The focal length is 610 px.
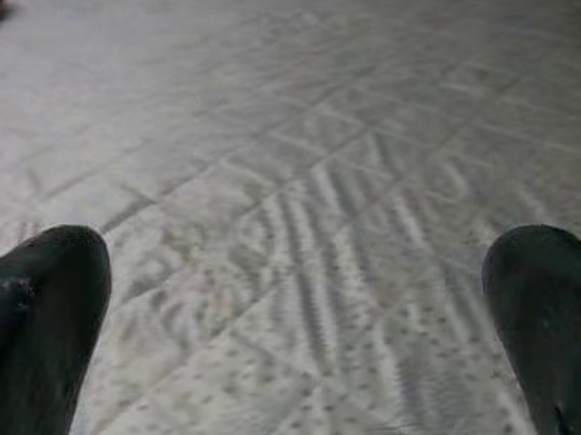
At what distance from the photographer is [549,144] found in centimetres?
75.7

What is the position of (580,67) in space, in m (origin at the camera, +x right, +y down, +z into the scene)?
(0.439, -0.227, 0.932)

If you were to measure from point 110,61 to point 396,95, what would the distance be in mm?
441

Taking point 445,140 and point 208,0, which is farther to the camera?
point 208,0

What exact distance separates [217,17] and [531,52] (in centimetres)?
53.2

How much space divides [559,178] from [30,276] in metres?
0.714

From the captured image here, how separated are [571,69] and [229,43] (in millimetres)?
530

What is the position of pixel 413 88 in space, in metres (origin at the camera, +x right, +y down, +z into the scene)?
(0.176, -0.184, 0.870)

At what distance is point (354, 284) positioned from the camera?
557 mm

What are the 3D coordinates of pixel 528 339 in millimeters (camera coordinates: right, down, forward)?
(35, 18, 89)

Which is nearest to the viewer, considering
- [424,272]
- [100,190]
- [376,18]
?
[424,272]

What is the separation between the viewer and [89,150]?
2.394 feet

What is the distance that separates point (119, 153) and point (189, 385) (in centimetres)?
35.9

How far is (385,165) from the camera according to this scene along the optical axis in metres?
0.715

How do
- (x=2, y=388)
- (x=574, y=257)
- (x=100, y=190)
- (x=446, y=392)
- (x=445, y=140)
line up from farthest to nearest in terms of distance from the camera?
1. (x=445, y=140)
2. (x=100, y=190)
3. (x=446, y=392)
4. (x=574, y=257)
5. (x=2, y=388)

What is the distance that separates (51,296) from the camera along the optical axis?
0.248 feet

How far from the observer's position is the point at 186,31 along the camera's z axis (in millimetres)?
1019

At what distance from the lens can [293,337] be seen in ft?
1.658

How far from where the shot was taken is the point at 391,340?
1.655ft

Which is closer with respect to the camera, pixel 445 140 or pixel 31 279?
pixel 31 279

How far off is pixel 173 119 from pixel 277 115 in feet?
0.454

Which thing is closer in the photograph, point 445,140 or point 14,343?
point 14,343

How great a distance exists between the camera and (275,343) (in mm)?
499
